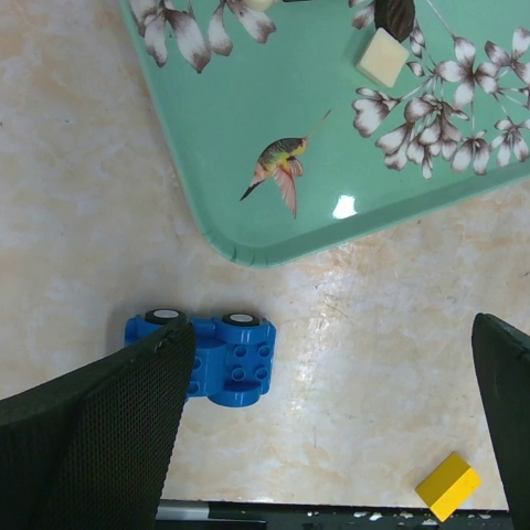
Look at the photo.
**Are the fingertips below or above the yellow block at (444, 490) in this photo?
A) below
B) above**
B)

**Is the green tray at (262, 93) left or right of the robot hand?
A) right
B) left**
B)

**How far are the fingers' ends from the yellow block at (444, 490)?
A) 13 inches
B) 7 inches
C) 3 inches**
A)

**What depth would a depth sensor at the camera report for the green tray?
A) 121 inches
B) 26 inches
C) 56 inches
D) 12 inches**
D)

